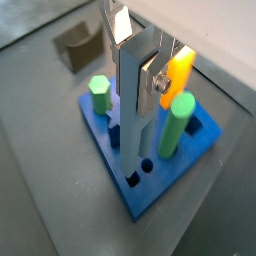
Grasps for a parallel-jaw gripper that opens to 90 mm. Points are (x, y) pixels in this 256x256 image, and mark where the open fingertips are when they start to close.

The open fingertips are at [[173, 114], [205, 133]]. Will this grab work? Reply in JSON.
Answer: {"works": false, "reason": "finger_hits_object"}

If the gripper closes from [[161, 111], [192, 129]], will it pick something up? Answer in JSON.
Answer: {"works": true}

